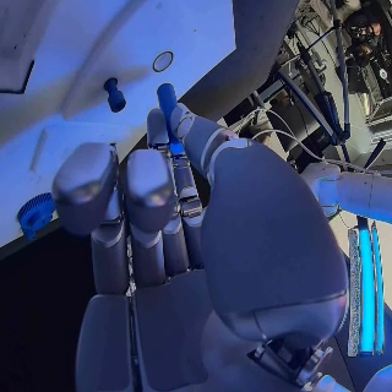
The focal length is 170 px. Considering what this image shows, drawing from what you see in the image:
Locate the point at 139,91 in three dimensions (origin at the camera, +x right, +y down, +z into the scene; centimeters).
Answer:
(-6.1, -8.4, 15.1)

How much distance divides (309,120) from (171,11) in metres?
1.543

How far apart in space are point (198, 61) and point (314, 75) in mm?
610

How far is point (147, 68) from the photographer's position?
129mm

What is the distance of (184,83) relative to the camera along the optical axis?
0.666ft

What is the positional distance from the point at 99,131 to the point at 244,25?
20.8 centimetres

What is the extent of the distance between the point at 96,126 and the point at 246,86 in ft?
1.411

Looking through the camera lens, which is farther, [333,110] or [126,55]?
[333,110]

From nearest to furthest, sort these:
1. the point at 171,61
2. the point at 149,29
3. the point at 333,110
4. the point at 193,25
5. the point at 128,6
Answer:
1. the point at 128,6
2. the point at 149,29
3. the point at 193,25
4. the point at 171,61
5. the point at 333,110

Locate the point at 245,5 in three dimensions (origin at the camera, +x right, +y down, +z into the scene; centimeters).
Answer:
(5.0, -16.9, 12.7)

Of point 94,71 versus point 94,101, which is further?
point 94,101

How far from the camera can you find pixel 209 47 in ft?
0.535

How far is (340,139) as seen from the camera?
18.83 inches

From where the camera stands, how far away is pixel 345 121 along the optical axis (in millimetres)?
438

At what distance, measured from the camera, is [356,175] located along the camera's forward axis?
28.6cm

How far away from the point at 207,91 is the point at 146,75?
0.596ft

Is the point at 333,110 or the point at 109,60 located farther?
the point at 333,110

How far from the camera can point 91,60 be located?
0.085 meters

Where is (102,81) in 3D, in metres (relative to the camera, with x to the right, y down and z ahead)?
(-0.076, -0.069, 0.106)

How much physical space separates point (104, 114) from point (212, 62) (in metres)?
0.155

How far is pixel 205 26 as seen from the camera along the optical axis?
0.126 m

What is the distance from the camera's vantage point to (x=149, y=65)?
12.7 centimetres

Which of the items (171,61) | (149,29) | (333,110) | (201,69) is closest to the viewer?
(149,29)
